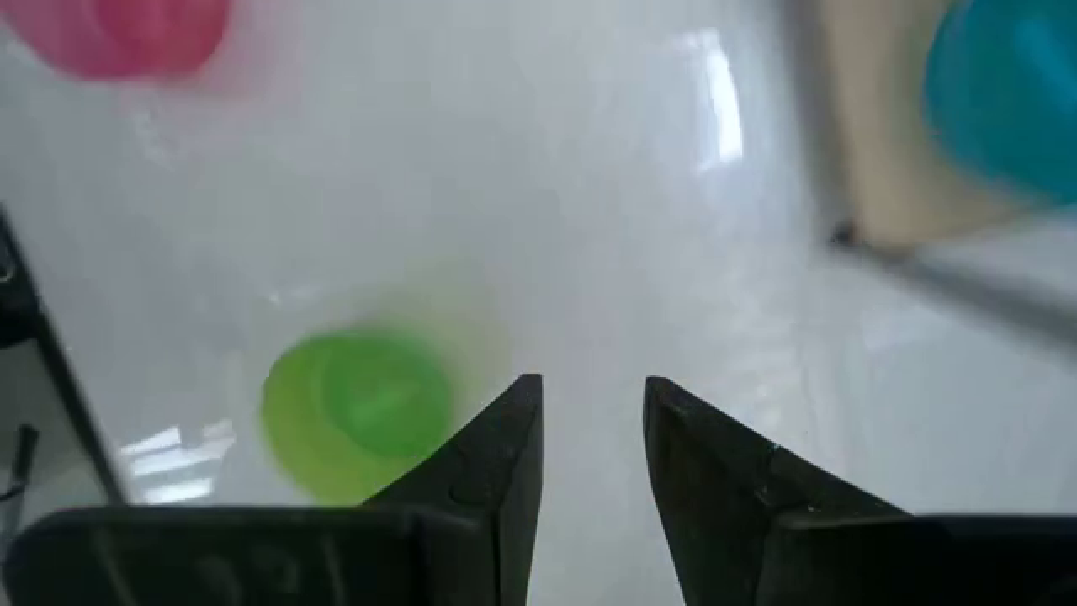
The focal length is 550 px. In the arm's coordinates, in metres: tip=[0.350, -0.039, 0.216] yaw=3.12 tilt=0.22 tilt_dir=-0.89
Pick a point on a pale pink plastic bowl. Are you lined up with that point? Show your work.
Pale pink plastic bowl: pixel (103, 39)
Spot straight below the gripper: (614, 264)
Error right in the image ≈ -0.307 m
Error up in the image ≈ 0.130 m
Image right, in the arm's axes = (cos(yaw), sin(yaw)) = (cos(3.12), sin(3.12)) = (-1.000, 0.022)
Image up, in the arm's axes = (-sin(yaw), cos(yaw)) = (-0.022, -1.000)
Move = error right * image right + error up * image up = -0.307 * (-1.000, 0.022) + 0.130 * (-0.022, -1.000) = (0.304, -0.137) m
Goal = tip + move = (0.350, -0.039) + (0.304, -0.137) = (0.654, -0.176) m
Length of the move = sqrt(0.304^2 + (-0.137)^2) = 0.333 m
Lined up (within 0.02 m)? 0.333 >= 0.02, so no
